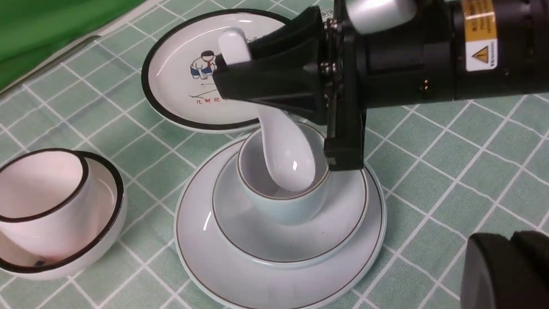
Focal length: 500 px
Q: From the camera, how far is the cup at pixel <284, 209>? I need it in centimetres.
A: ~37.2cm
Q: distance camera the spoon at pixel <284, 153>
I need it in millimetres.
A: ~383mm
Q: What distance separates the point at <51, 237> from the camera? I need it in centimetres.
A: ~38.8cm
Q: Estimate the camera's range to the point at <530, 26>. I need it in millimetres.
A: ~246mm
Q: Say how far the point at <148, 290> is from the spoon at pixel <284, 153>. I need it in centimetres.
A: ~16.1cm
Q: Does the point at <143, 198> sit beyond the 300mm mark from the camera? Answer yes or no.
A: yes
